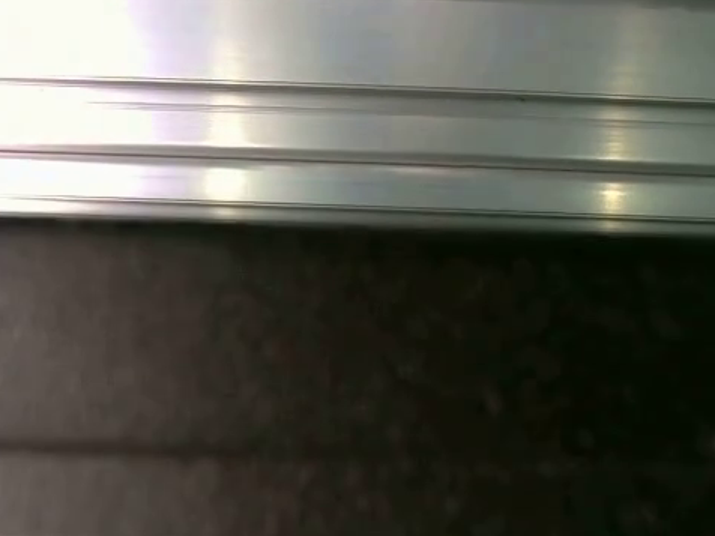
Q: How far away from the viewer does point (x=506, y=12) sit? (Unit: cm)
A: 20.1
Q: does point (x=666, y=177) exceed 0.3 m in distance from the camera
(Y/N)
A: N.
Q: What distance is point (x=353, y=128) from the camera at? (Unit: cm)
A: 21.3
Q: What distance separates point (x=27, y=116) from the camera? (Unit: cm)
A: 21.9
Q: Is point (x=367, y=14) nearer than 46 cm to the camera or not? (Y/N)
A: Y.
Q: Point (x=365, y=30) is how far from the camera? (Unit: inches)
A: 8.1
